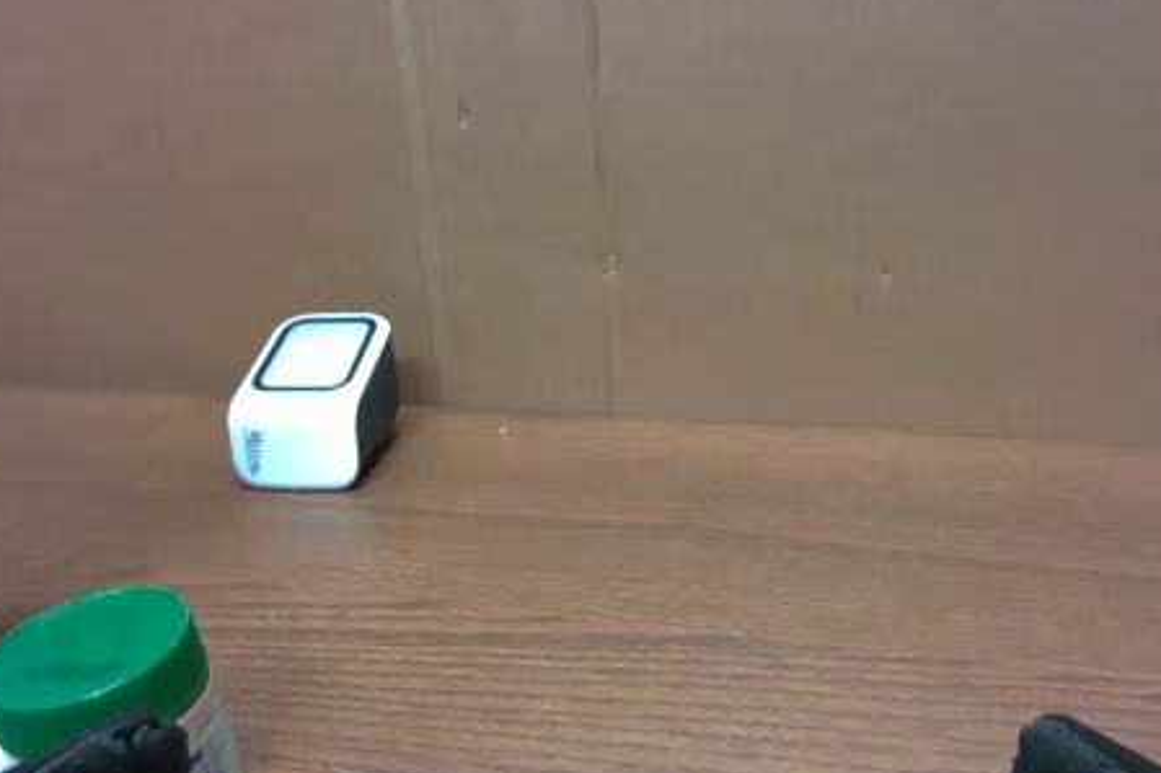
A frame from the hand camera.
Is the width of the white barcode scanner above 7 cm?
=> Yep.
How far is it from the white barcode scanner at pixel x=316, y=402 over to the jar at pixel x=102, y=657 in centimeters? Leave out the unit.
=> 29.0
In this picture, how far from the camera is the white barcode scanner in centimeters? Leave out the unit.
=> 54.9
